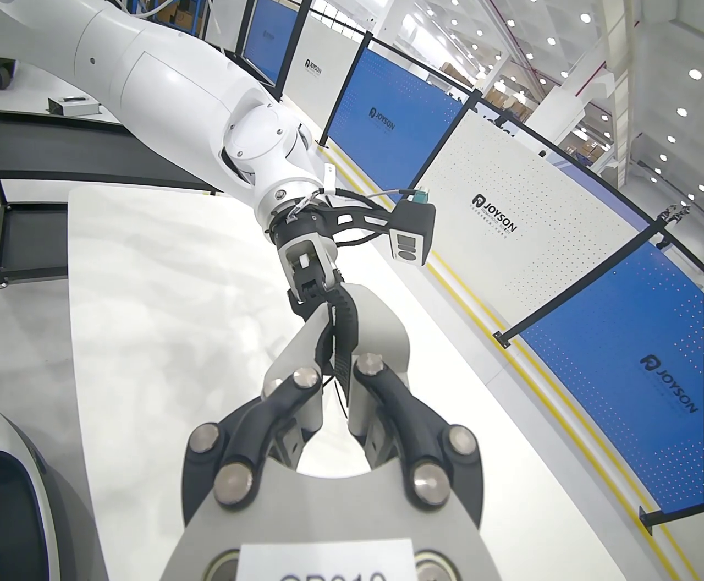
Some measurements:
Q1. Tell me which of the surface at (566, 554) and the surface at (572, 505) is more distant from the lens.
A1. the surface at (572, 505)

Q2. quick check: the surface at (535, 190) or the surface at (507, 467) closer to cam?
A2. the surface at (507, 467)

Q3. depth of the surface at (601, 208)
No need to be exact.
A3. 122 cm

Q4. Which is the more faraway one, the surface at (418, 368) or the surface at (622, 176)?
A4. the surface at (622, 176)

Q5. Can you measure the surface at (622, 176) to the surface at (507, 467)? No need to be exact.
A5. 643 cm

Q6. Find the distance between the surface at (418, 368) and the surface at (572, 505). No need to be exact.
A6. 36 cm

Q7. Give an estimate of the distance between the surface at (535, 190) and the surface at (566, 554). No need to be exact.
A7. 154 cm

